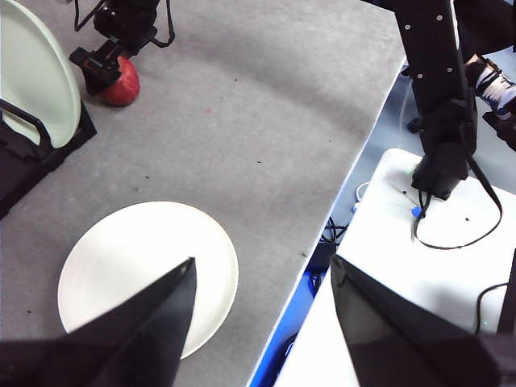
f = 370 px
Compared with the jaws, the plate @ 143,239 is off to the left.
Only counting the approach direction, the plate @ 143,239 is forward of the fingertip plane by 0.305 metres.
